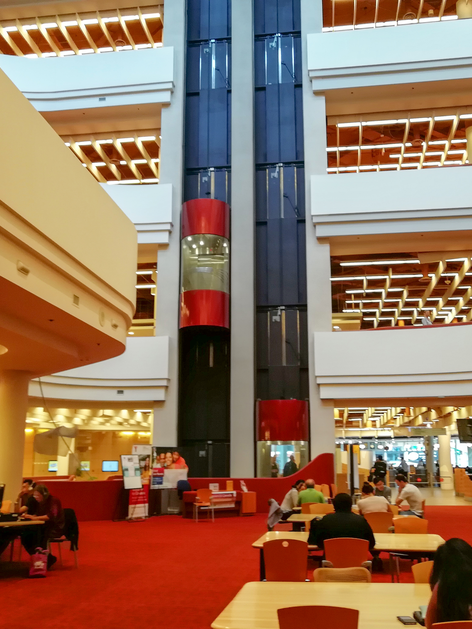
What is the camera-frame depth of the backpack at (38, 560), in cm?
916.1
